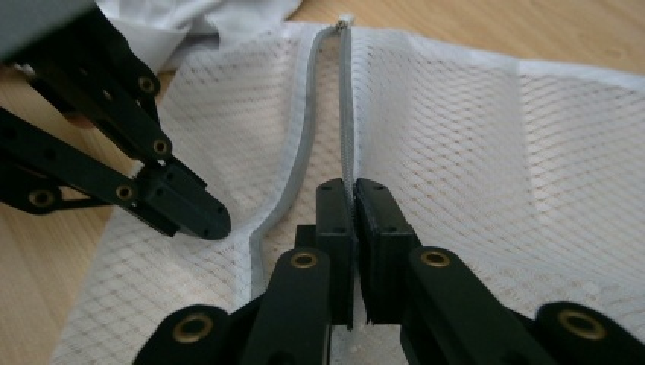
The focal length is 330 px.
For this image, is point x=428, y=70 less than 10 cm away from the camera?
no

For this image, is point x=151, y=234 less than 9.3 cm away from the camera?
no

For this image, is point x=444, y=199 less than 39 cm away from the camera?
yes

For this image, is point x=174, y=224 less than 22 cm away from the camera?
yes

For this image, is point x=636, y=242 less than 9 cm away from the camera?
no

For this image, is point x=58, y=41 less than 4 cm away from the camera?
no

